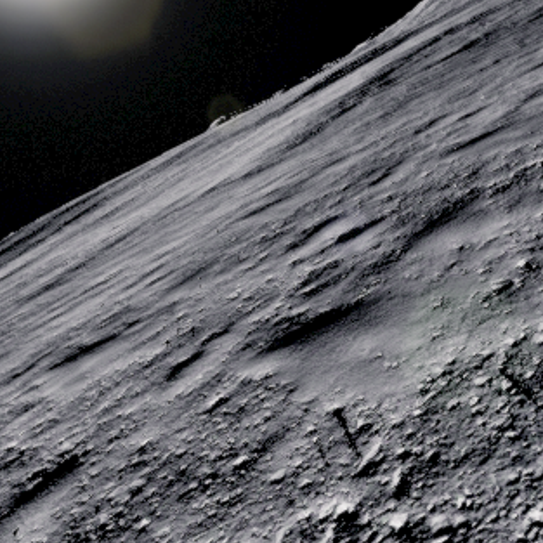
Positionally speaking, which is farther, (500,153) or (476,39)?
(476,39)

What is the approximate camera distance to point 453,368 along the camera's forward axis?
3238 millimetres

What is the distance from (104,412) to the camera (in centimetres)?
529

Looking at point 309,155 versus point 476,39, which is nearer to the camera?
point 309,155

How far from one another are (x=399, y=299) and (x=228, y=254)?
447 cm

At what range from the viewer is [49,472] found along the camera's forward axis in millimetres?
4749

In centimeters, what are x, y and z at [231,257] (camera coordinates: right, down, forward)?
(-57, -25, 813)

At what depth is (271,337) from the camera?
4.84 m

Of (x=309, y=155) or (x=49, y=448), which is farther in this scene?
(x=309, y=155)

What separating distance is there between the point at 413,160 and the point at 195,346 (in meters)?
4.30

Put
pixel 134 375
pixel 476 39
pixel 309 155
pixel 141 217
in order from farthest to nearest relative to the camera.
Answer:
pixel 141 217 > pixel 476 39 > pixel 309 155 > pixel 134 375

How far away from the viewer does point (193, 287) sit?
305 inches

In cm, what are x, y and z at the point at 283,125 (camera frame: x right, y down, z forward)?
(56, -681, 2489)

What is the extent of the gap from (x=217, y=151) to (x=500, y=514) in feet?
119

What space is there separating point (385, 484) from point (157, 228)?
1401 cm

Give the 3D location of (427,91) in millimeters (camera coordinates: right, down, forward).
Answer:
(3947, -4568, 13355)

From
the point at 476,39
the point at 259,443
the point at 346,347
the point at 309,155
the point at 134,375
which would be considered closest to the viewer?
the point at 259,443

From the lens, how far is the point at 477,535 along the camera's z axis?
232 centimetres

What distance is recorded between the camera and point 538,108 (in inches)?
280

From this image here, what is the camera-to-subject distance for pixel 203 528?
3.18 meters

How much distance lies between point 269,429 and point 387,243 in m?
2.44

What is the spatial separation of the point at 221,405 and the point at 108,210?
4067cm

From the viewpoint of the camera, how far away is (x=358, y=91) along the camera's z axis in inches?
829
